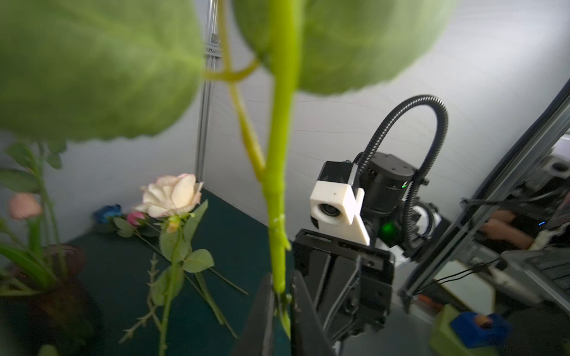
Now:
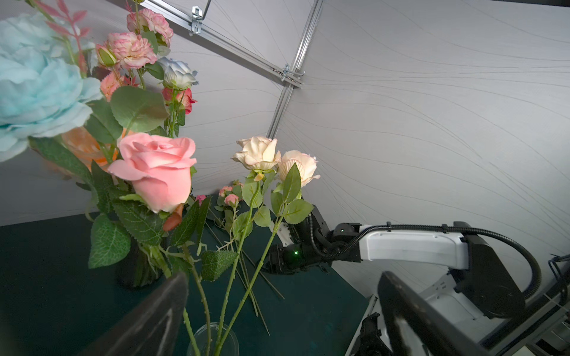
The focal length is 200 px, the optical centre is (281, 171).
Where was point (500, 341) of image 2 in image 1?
[427, 266]
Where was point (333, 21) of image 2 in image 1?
out of view
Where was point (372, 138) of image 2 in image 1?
[308, 109]
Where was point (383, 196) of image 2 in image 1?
hidden
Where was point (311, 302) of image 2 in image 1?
hidden
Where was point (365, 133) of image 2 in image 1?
[301, 103]
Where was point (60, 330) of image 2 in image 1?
out of view
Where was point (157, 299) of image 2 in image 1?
on the gripper
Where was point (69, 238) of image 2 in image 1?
out of view
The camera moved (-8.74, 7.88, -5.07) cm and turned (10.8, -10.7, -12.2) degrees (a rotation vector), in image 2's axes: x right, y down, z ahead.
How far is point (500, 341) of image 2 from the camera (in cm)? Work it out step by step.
Match in image 1: (427, 266)
Lens distortion: small, but non-square pixels can throw off triangulation
Depth by eye ~ 53.9 cm
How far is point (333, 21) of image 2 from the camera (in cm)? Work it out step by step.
Match in image 1: out of view, so can't triangulate
Depth by eye ~ 84.5 cm
